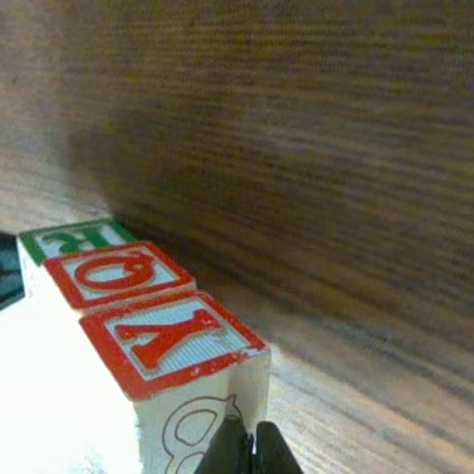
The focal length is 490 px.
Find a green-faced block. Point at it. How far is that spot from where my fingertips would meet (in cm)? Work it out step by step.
Where the fingertips would meet: pixel (245, 444), depth ≈ 9.5 cm
Green-faced block: pixel (60, 240), depth ≈ 14.0 cm
Ahead = object depth − fingertip depth = 14.0 − 9.5 = 4.5 cm
Right of the fingertips ≈ -5.3 cm
Down from the fingertips ≈ -4.2 cm
Total distance = √(ahead² + right² + down²) = √(4.5² + (-5.3)² + (-4.2)²) = 8.1 cm
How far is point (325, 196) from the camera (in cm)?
10.5
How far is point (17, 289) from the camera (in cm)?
15.5
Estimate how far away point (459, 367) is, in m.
0.095
